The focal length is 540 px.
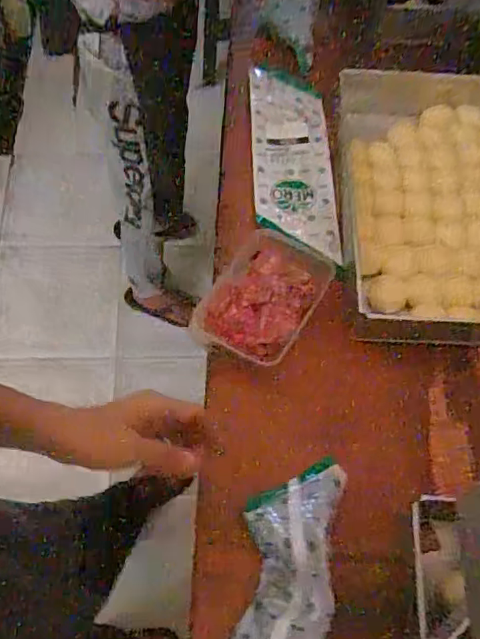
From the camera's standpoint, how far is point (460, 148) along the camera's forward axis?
798 mm

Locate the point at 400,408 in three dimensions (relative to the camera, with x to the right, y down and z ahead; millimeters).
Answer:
(187, 108, 636)

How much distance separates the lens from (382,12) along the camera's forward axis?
86.2 cm

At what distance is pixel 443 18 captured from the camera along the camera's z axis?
2.840 feet

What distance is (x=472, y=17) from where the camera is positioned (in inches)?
33.73

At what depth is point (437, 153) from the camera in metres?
0.797

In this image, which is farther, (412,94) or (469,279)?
(412,94)

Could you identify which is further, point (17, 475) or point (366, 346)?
point (17, 475)

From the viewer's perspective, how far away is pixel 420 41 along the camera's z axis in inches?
35.18

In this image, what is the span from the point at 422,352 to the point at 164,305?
0.303 m

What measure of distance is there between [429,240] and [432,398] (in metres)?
0.214

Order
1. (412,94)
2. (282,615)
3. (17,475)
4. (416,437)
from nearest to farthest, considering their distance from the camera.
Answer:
(282,615) < (416,437) < (412,94) < (17,475)

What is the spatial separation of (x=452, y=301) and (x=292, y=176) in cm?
28.0

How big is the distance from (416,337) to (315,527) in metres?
0.253

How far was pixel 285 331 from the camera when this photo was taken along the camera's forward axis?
644 millimetres

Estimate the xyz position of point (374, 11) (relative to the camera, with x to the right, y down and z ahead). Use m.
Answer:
(0.192, -0.445, 0.852)

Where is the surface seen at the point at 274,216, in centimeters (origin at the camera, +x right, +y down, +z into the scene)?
(4.3, -13.6, 75.3)

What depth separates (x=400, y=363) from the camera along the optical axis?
2.087ft

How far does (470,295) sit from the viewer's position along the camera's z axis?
68.9 cm

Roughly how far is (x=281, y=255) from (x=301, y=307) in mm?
82

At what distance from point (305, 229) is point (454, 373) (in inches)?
10.49

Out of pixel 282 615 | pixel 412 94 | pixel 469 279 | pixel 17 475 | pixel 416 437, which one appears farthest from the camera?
pixel 17 475

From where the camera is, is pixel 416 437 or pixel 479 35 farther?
pixel 479 35
